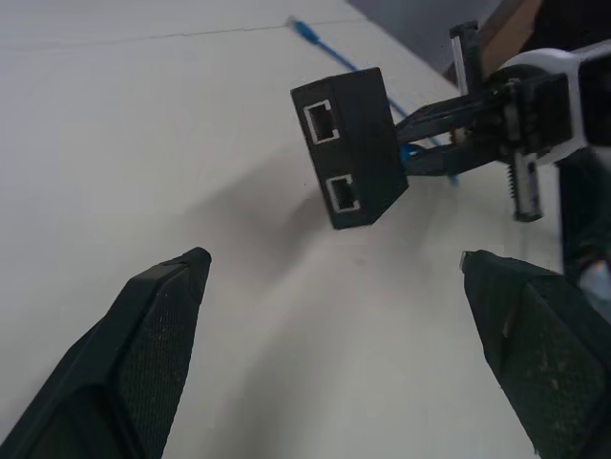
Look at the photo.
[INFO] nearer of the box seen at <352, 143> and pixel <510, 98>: box seen at <352, 143>
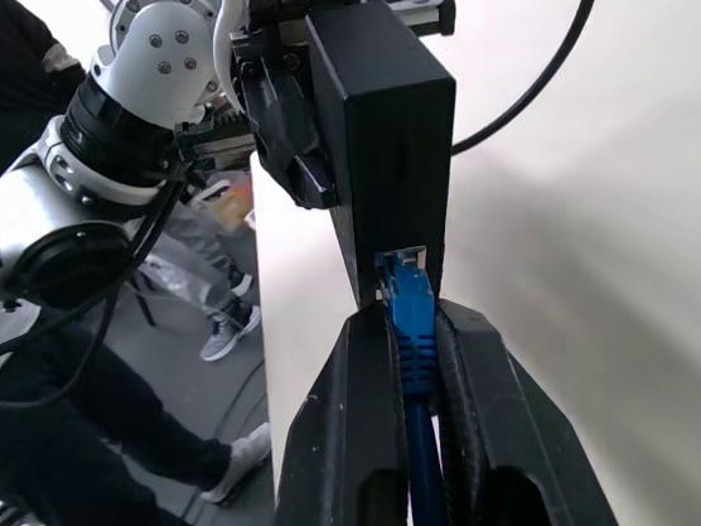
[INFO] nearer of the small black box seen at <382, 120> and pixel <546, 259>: small black box seen at <382, 120>
